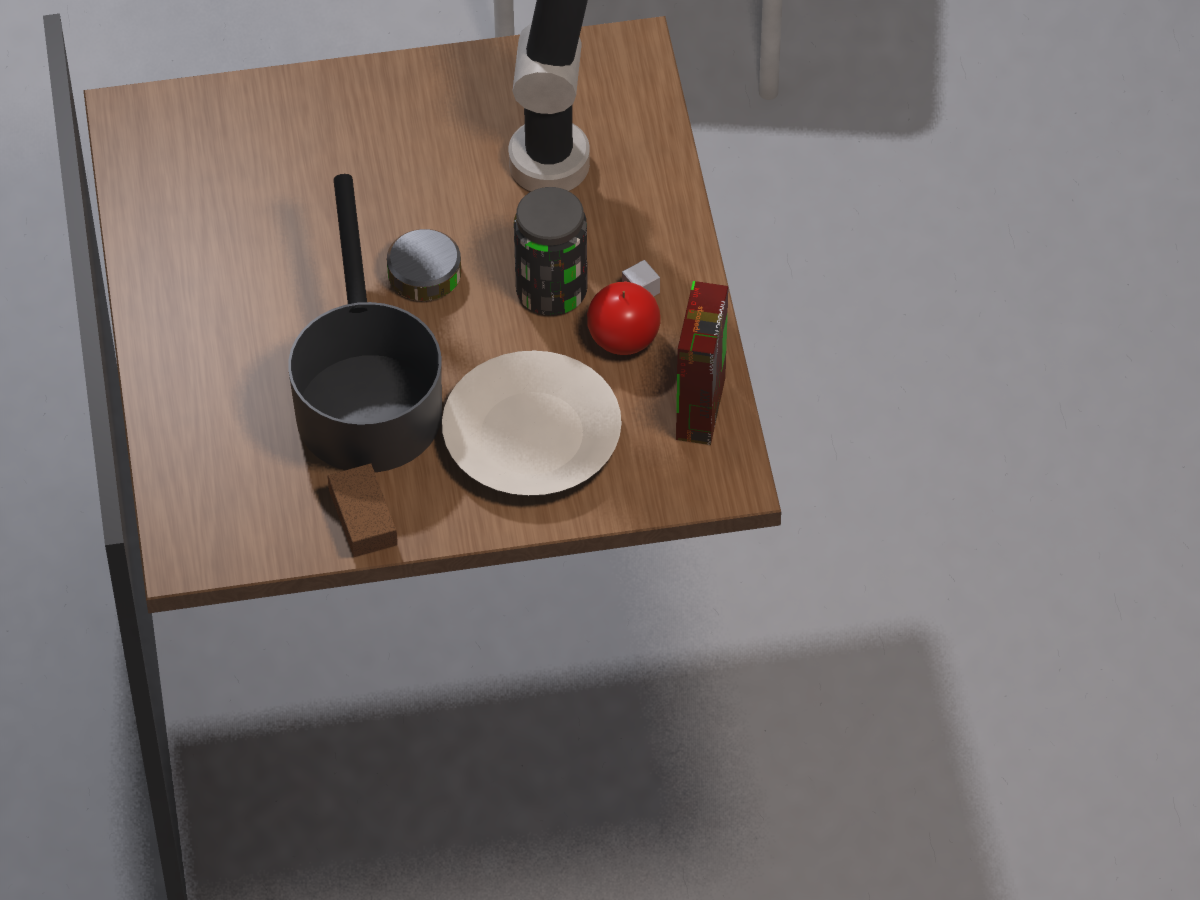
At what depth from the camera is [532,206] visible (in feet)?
15.44

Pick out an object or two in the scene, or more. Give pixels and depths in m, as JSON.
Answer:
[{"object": "jar", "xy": [550, 251], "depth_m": 4.693}, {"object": "box", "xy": [362, 510], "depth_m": 4.598}]

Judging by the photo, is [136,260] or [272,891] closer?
[136,260]

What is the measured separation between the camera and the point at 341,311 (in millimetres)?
4686

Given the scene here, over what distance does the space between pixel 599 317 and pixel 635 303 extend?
0.143 ft

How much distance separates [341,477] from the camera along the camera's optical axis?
4.62 metres

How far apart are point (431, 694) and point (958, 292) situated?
976 mm

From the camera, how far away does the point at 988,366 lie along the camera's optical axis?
5748 mm

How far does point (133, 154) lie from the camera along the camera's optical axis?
4.94m

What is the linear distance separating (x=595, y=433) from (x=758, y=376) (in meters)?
1.08

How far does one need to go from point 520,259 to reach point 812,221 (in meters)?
1.23

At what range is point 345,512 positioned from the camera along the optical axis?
459.7cm

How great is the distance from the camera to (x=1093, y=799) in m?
5.34

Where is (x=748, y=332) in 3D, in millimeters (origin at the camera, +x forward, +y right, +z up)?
(5784, 205, 162)

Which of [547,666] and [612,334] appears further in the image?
[547,666]

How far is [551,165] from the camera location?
4880mm

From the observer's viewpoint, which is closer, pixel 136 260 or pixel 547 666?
pixel 136 260

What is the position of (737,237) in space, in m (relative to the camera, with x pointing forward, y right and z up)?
(5.883, 0.193, 0.299)
